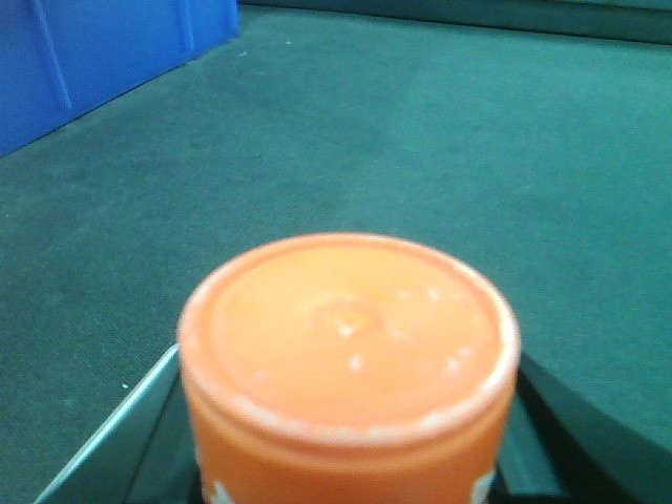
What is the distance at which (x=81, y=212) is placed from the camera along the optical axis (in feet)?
1.197

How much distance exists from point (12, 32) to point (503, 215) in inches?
15.57

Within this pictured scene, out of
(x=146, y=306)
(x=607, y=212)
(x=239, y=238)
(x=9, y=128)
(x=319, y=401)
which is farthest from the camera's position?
(x=9, y=128)

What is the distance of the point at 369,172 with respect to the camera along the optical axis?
0.417m

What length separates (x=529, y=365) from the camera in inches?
3.68

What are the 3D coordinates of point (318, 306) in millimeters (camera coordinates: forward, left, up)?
(77, 3, -11)

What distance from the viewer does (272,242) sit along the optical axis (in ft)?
1.078

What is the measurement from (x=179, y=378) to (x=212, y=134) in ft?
1.335

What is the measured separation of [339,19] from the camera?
0.802m

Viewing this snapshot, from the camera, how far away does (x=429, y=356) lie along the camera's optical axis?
0.070 m

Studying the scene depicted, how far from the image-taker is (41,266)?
31.7cm

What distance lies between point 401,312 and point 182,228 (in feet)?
0.975

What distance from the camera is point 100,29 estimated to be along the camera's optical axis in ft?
1.598

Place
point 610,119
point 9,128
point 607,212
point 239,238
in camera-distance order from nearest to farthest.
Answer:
point 239,238, point 607,212, point 9,128, point 610,119

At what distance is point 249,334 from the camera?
7.3cm

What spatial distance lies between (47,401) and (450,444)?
233mm

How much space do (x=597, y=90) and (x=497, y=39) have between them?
0.657ft

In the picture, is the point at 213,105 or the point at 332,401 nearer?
the point at 332,401

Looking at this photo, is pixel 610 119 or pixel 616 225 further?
pixel 610 119

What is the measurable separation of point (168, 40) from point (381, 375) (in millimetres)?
598

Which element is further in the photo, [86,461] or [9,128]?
[9,128]

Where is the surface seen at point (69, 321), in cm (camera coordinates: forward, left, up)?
(27.9, 14.2, -4.6)

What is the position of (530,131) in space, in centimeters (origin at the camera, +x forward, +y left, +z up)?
(47.9, -17.8, 9.5)
